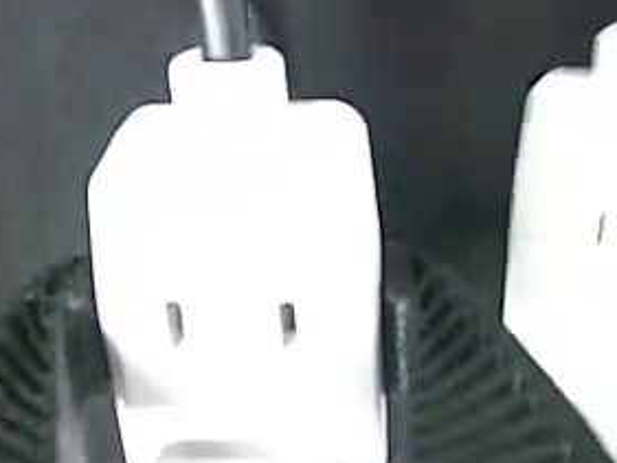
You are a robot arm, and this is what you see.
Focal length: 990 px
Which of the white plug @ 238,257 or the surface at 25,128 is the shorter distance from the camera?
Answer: Should be the white plug @ 238,257.
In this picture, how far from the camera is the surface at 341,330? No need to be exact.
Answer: 12 cm from the camera.
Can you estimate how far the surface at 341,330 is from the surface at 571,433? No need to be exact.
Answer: Estimated: 3 cm.
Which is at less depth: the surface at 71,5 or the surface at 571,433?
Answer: The surface at 571,433 is in front.
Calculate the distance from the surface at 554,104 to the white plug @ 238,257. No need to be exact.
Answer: About 5 cm.
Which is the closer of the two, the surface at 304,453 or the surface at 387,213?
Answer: The surface at 304,453 is nearer.
